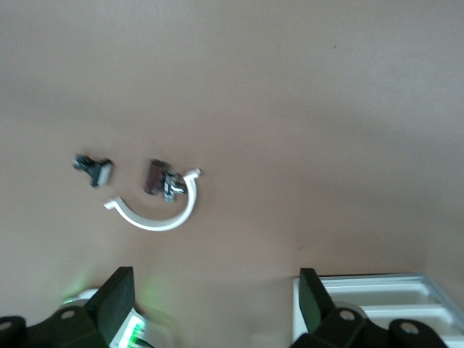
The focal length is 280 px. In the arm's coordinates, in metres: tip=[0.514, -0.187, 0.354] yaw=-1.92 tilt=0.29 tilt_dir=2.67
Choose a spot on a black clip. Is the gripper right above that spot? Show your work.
Black clip: pixel (95, 167)
Going straight down, the gripper lands at: (234, 137)
Gap right in the picture: about -0.254 m
Gap up in the picture: about -0.047 m
Picture right, in the arm's axes = (cos(yaw), sin(yaw)) = (cos(-1.92), sin(-1.92)) = (-0.342, -0.940)
Picture up, in the arm's axes = (-sin(yaw), cos(yaw)) = (0.940, -0.342)
Move = gap right * picture right + gap up * picture up = -0.254 * (-0.342, -0.940) + (-0.047) * (0.940, -0.342) = (0.043, 0.255) m
Goal = tip + move = (0.514, -0.187) + (0.043, 0.255) = (0.557, 0.068) m
Distance to move = sqrt(0.043^2 + 0.255^2) = 0.259 m
Lined up (within 0.02 m)? 0.259 >= 0.02, so no
